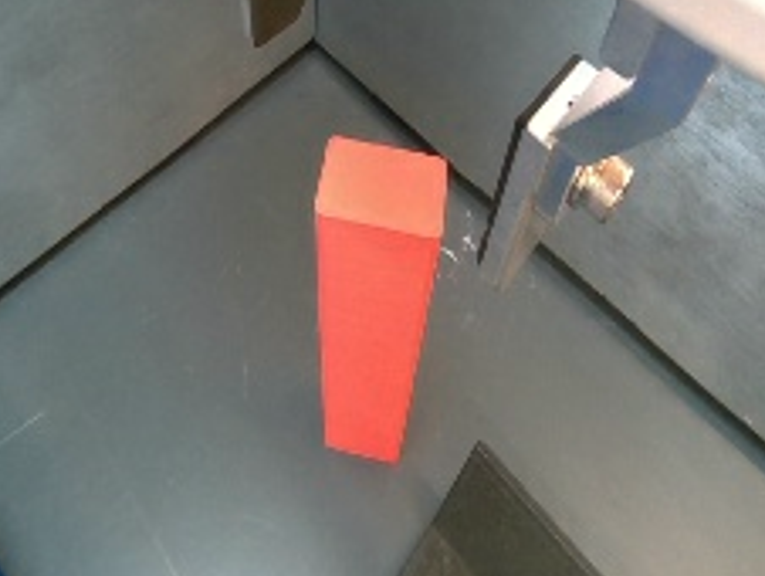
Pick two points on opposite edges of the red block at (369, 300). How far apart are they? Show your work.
Real span ≈ 3.7 cm
Opposite edges: (320, 291), (423, 310)
Span in the image = √((423 - 320)² + (310 - 291)²) = 105 px
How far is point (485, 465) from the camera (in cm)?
24.4
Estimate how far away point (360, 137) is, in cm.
39.1
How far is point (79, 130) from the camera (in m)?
0.340
